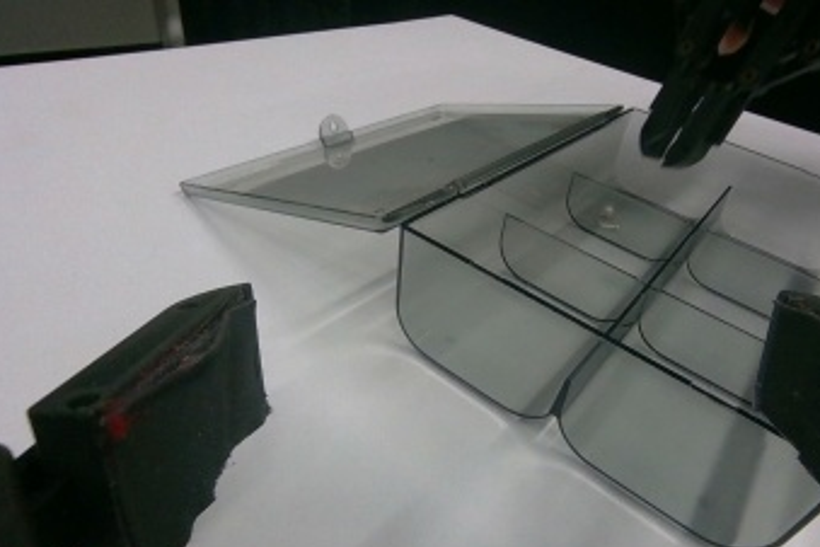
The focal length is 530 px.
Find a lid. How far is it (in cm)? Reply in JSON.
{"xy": [378, 173], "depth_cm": 26.7}
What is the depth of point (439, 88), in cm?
39.1
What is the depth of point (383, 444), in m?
0.143
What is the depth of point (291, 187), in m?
0.244
